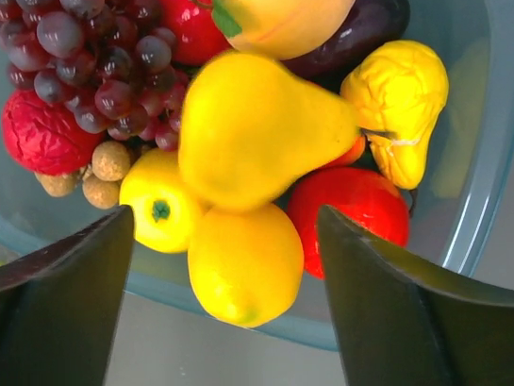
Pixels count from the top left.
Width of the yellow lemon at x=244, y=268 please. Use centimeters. Looks like 6.4 centimeters.
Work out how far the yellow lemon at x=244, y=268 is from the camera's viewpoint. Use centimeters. 18.9 centimeters from the camera.
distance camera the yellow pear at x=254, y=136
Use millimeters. Estimated at 167 millimeters.
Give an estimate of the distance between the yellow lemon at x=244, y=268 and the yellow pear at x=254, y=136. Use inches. 2.7 inches
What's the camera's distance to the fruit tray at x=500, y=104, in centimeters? Close to 19.0 centimeters.
